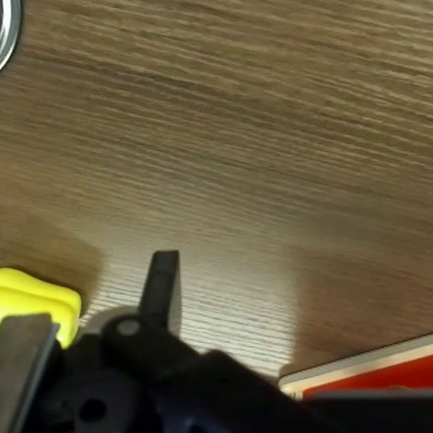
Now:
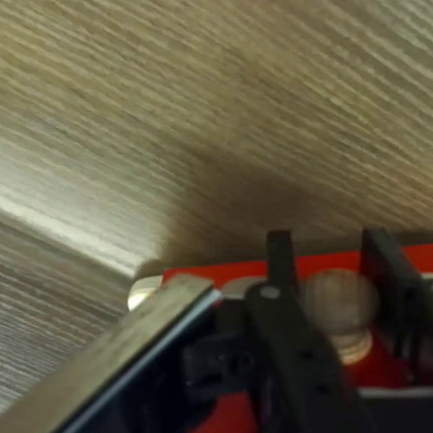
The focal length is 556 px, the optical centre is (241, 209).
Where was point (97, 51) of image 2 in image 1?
[225, 264]
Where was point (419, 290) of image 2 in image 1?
on the gripper
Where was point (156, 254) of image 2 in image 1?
[289, 361]
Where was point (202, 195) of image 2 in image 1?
[304, 323]
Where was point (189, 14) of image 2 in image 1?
[268, 236]
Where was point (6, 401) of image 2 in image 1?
out of view
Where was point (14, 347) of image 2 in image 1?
hidden
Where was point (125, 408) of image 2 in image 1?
on the gripper
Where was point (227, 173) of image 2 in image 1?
[315, 308]
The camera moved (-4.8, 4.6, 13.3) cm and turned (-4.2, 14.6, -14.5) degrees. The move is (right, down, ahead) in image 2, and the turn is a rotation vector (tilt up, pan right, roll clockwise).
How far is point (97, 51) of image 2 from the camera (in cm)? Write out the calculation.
Match in image 1: (225, 264)
Lens distortion: small
With the camera's turn undone = (225, 264) rotated by (4.2, -14.6, 14.5) degrees = (72, 200)
Parallax in y = 200 - 51 = 149 px
Pixels from centre = 200 - 209 = -9 px
Depth = (focal length · move down - pixels from centre · move ahead) / parallax = (556 · 4.6 - (-9) · 13.3) / 149 = (2557.6 - (-119.7)) / 149 = 2677.3 / 149 = 18.0 cm
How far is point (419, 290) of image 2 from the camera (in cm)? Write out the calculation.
Match in image 1: it moves with the camera, so can't triangulate
Estimated depth ≈ 12.7 cm
